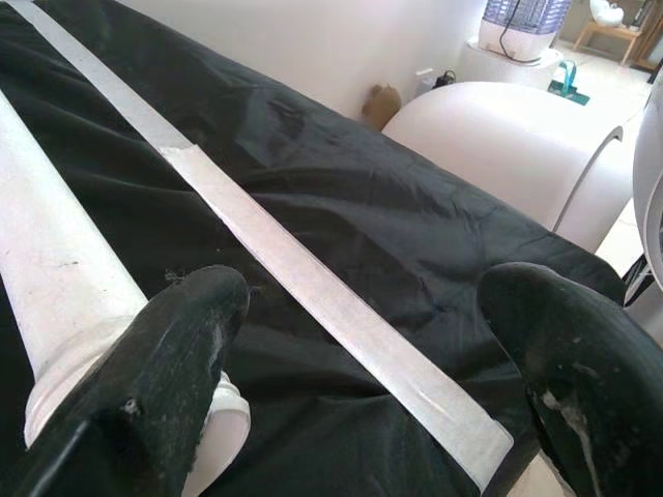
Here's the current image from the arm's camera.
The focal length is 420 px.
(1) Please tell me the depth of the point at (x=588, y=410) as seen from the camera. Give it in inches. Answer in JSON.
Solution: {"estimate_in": 2.5}
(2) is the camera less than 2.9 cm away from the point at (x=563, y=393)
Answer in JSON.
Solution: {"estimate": false}
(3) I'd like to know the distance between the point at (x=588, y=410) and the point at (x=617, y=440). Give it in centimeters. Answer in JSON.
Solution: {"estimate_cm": 0.5}
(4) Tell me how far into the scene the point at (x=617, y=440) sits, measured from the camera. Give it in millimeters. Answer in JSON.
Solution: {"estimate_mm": 58}
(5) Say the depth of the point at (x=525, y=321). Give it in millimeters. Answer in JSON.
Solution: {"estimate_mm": 82}
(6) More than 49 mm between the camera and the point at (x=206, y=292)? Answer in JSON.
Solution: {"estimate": true}
